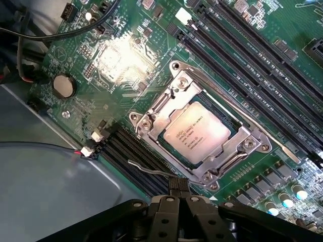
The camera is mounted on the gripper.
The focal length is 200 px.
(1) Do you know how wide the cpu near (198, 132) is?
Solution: Somewhere near 3.8 cm.
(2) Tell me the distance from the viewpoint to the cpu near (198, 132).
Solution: 15.3 cm from the camera.
